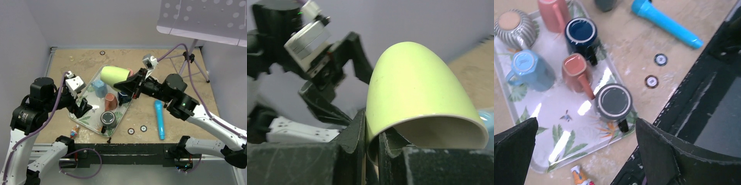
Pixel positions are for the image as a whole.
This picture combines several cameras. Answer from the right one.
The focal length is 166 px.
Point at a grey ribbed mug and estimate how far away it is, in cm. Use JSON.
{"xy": [515, 26], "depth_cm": 41.8}
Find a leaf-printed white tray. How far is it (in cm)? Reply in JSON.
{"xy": [556, 111], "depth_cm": 44.8}
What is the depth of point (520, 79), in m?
0.373
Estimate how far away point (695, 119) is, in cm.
43.8
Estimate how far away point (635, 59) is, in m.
0.484
